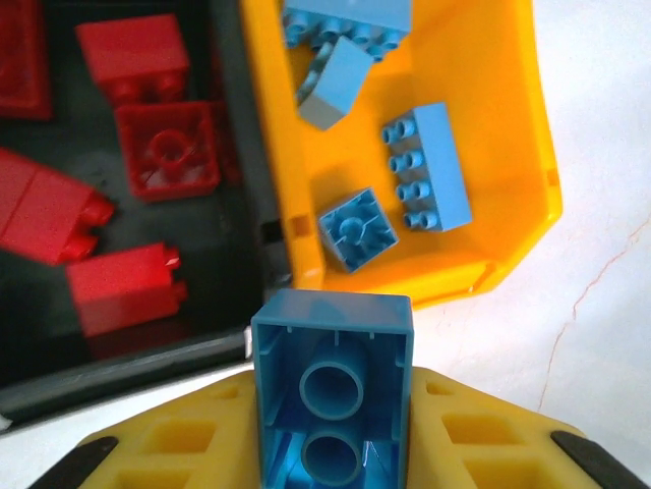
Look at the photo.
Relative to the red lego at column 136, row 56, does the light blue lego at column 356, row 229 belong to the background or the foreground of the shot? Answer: The background.
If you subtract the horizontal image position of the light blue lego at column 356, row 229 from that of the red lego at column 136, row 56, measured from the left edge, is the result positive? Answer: No.
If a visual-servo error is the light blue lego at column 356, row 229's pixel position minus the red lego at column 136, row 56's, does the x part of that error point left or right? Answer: Right.
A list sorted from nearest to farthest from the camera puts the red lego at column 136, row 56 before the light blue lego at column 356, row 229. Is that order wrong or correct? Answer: Correct.
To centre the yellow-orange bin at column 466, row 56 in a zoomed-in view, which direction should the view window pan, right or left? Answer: Right.
